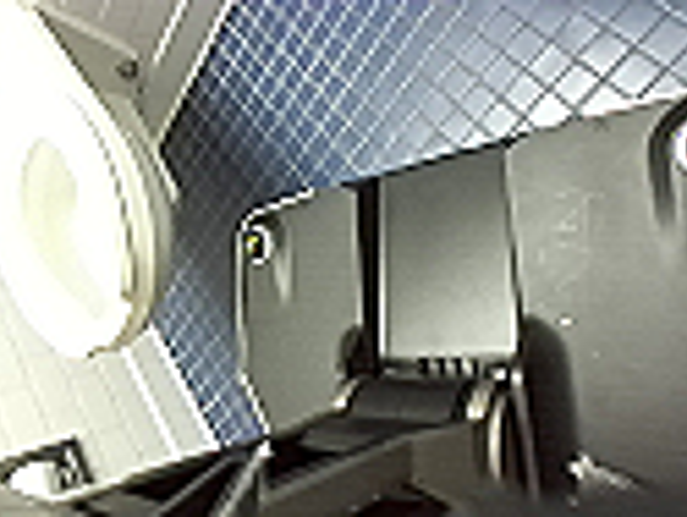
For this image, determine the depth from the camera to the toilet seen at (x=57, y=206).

about 88.2 cm

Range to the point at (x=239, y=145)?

about 109.3 cm

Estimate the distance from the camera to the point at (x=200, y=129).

about 116.7 cm

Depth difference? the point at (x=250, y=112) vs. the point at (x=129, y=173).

about 37.2 cm

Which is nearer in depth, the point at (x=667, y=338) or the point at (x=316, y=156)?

the point at (x=667, y=338)

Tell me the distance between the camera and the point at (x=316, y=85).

about 95.9 cm

